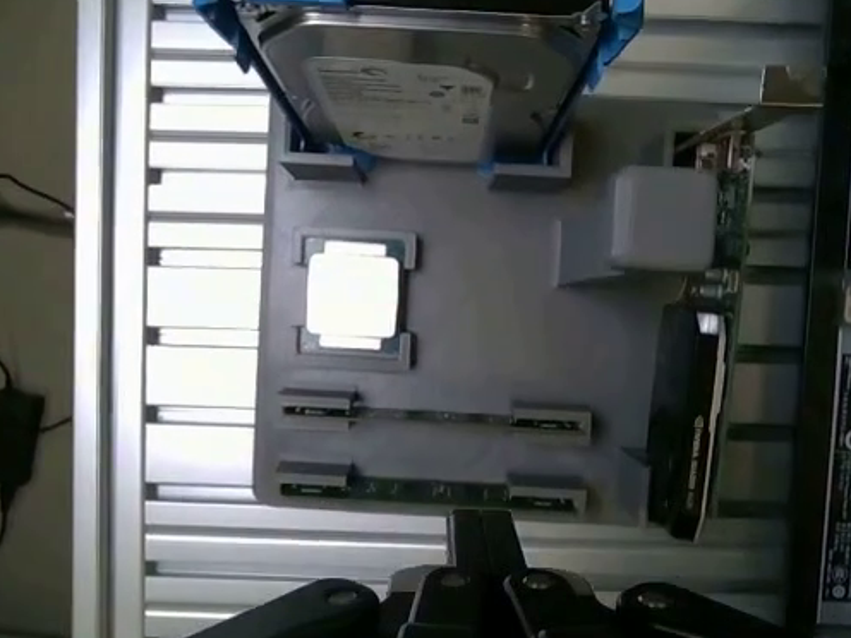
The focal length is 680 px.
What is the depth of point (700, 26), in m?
0.329
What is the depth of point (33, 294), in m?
1.212
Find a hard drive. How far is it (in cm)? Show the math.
Position in the image: (407, 55)
Opposite edges: (219, 32), (609, 63)
Size in pixels = √((609 - 219)² + (63 - 32)²) = 391 px
True size ≈ 11.2 cm
Depth = focal length × true size / size in pixels = 680 × 11.2 / 391 = 19.5 cm
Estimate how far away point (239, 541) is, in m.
0.345
